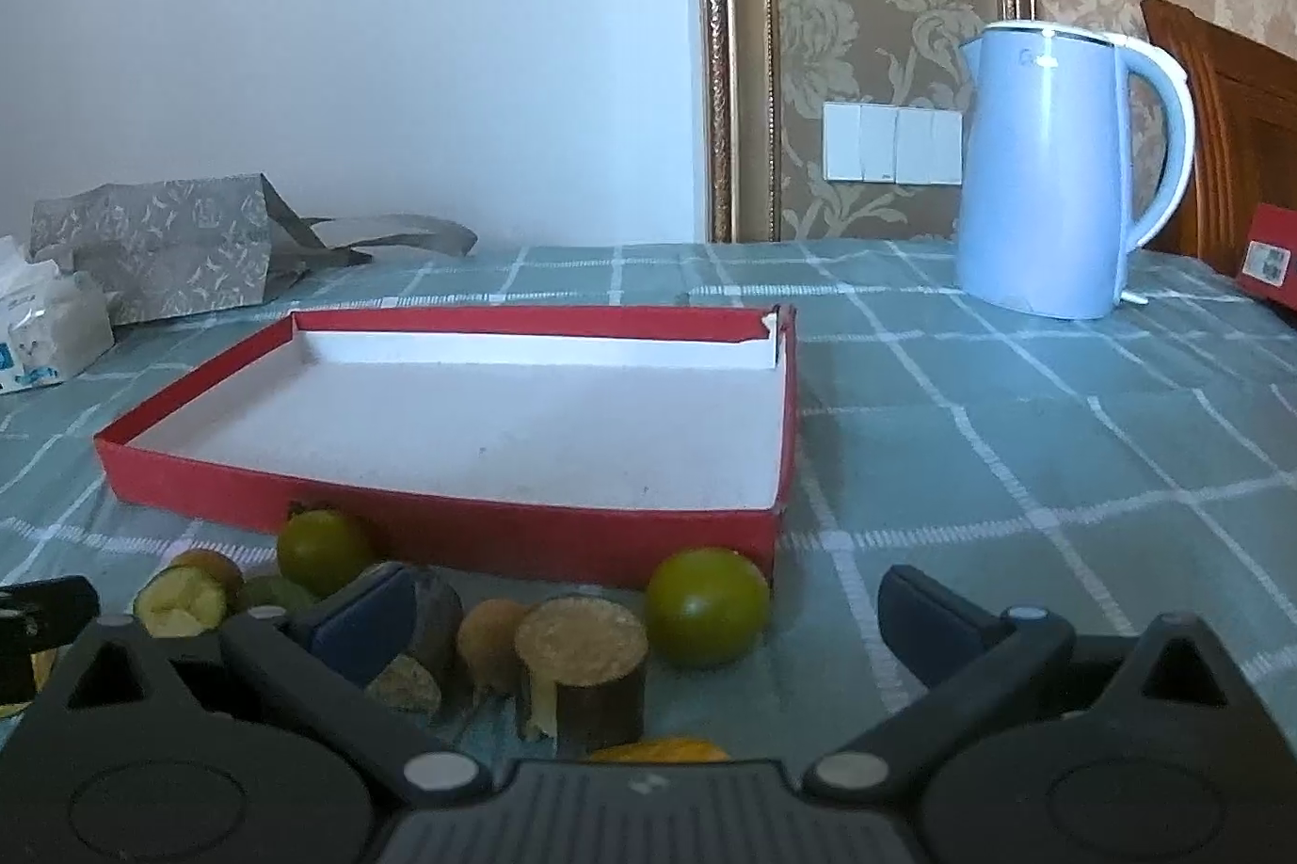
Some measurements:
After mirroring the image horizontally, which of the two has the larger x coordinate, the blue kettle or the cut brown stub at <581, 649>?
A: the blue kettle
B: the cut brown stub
B
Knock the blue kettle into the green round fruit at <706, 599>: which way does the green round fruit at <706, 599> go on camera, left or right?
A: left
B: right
A
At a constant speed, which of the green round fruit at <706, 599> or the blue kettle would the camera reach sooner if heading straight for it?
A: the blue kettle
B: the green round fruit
B
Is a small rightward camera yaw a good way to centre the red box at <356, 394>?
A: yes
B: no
B
